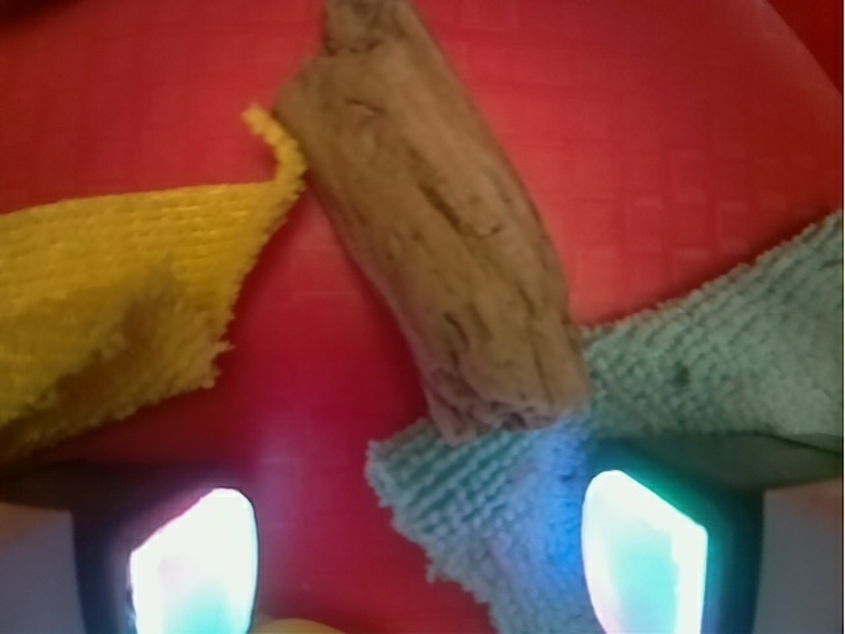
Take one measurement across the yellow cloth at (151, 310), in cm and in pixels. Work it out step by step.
Physical size ≈ 3.1 cm
Endpoints: (102, 196), (186, 392)
Apparent size = √((186 - 102)² + (392 - 196)²) = 213 px
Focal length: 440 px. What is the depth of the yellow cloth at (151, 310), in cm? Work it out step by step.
Depth = focal length × physical size / apparent size = 440 × 3.1 / 213 = 6.4 cm
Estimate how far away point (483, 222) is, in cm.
5.0
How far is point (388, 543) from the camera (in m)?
0.066
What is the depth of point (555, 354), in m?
0.052
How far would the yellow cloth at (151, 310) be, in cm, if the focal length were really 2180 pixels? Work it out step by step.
Depth = focal length × physical size / apparent size = 2180 × 3.1 / 213 = 31.7 cm
